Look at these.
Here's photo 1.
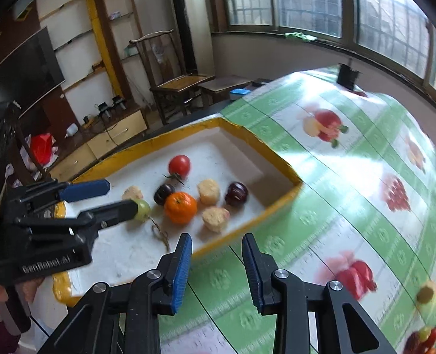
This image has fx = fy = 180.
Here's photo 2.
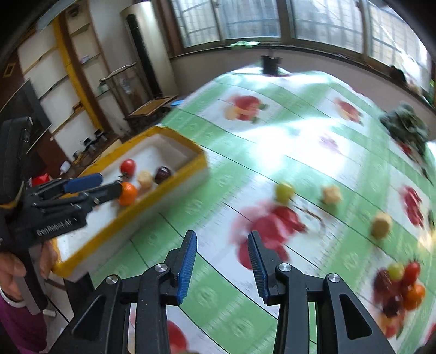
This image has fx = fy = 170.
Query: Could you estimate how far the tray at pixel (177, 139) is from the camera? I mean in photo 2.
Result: 273 mm.
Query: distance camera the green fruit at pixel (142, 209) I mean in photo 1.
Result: The green fruit at pixel (142, 209) sits about 201 mm away.
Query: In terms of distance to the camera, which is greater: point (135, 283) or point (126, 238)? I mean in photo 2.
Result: Looks like point (126, 238).
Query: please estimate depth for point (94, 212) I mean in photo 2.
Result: 244 mm from the camera.
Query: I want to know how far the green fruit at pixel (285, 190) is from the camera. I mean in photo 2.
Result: It's 193 mm away.
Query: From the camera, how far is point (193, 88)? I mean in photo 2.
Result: Looks like 1661 mm.
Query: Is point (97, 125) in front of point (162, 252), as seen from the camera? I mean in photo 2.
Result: nope
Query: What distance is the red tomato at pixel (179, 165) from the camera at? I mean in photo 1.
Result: It's 234 mm away.
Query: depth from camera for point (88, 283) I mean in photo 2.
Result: I'd say 162 mm.
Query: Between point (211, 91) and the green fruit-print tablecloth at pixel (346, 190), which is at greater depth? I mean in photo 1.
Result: I'd go with point (211, 91).
